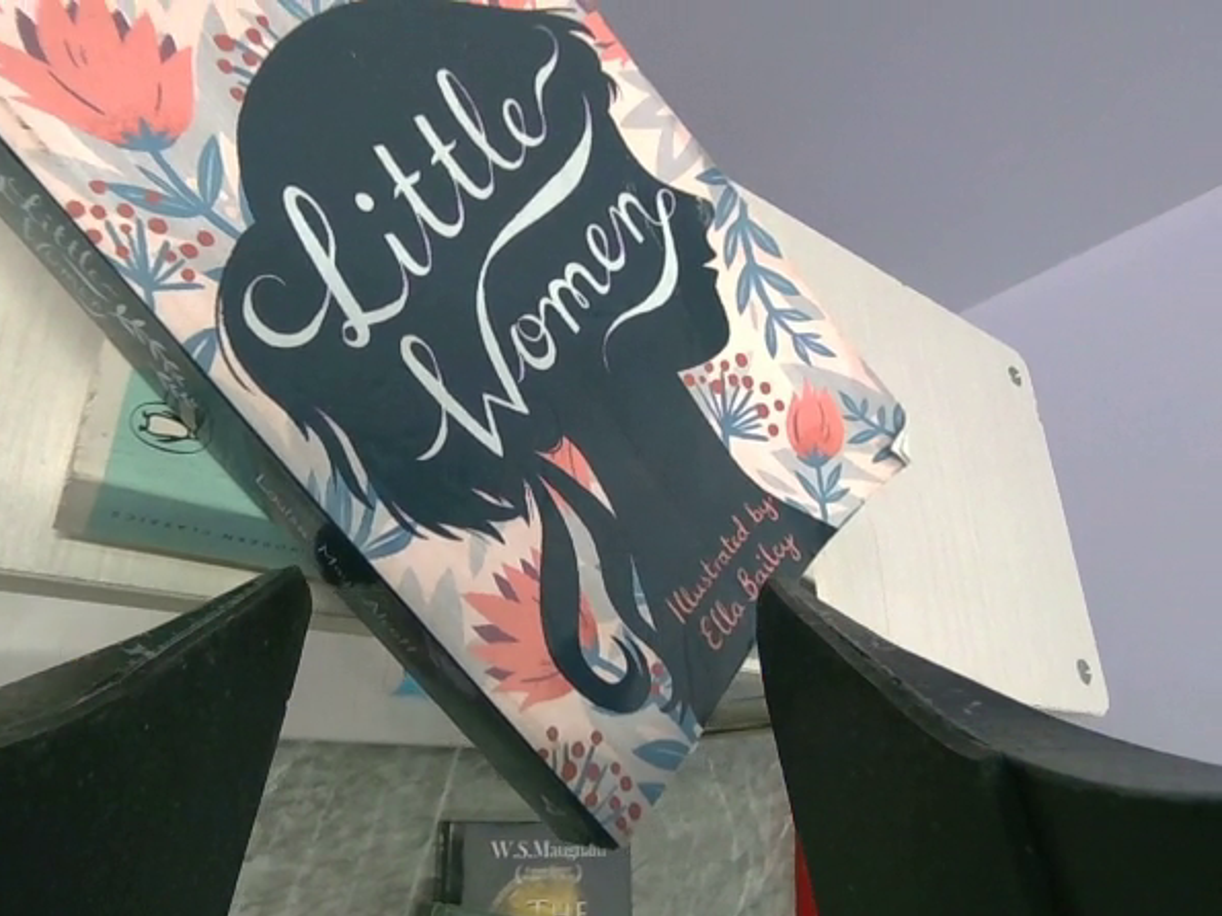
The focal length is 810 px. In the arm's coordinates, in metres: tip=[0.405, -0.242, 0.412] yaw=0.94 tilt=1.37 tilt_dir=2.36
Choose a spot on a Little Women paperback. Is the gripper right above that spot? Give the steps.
Little Women paperback: pixel (456, 296)
Spot straight below the gripper: (527, 594)
Error right in the picture ≈ -0.022 m
Error up in the picture ≈ 0.056 m
Picture right, in the arm's axes = (cos(yaw), sin(yaw)) = (cos(0.94), sin(0.94)) = (0.590, 0.808)
Picture up, in the arm's axes = (-sin(yaw), cos(yaw)) = (-0.808, 0.590)
Move = error right × picture right + error up × picture up = -0.022 × (0.590, 0.808) + 0.056 × (-0.808, 0.590) = (-0.058, 0.015) m
Target = tip + move = (0.405, -0.242) + (-0.058, 0.015) = (0.347, -0.227) m
Length of the move = √((-0.058)² + 0.015²) = 0.060 m
Lined up (within 0.02 m)? 0.060 ≥ 0.02, so no
